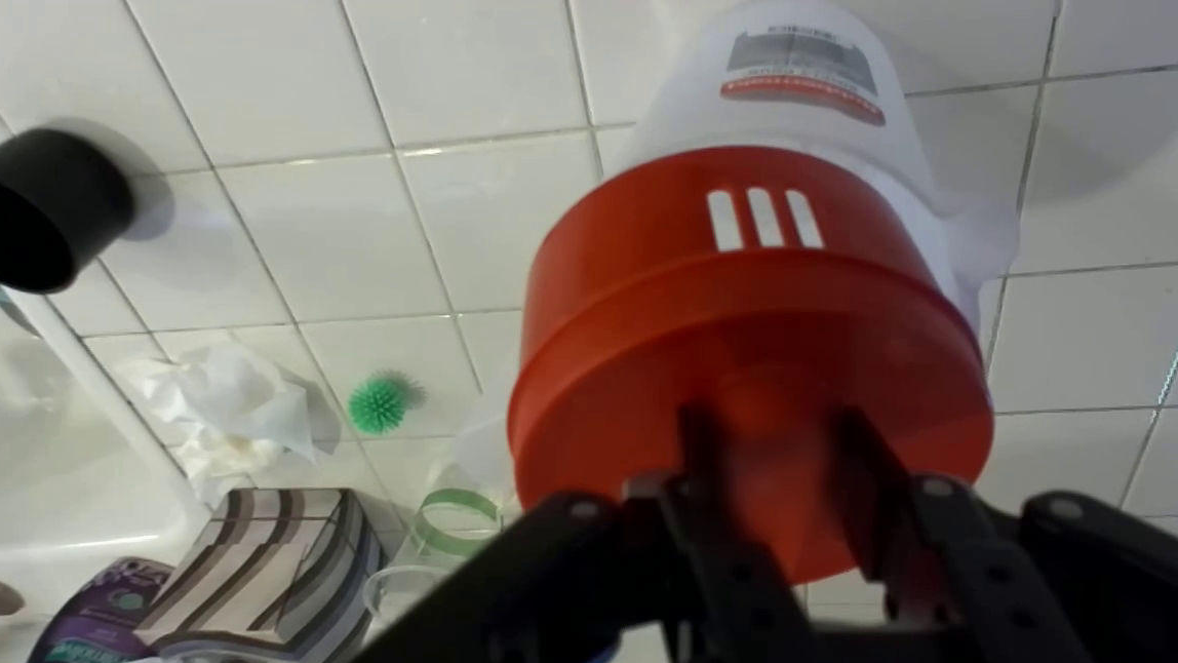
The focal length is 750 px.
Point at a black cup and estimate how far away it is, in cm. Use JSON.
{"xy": [50, 210], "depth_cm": 39.5}
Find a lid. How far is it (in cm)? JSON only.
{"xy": [615, 297], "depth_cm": 15.2}
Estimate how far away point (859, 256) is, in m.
0.152
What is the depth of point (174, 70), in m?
0.401
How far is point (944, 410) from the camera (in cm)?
16.3
